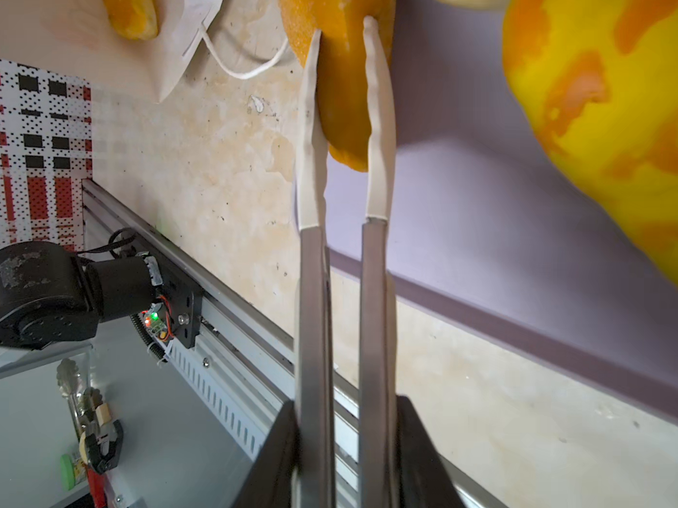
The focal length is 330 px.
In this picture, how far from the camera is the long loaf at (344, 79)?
11.6 centimetres
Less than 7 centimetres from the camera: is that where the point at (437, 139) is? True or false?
false
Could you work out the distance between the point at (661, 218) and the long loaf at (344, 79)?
10.8 centimetres
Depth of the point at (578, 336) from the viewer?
13.7 centimetres
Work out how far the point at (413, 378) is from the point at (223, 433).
24.6 centimetres
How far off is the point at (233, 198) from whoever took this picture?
28.6 centimetres
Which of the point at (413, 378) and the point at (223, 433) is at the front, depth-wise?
the point at (413, 378)
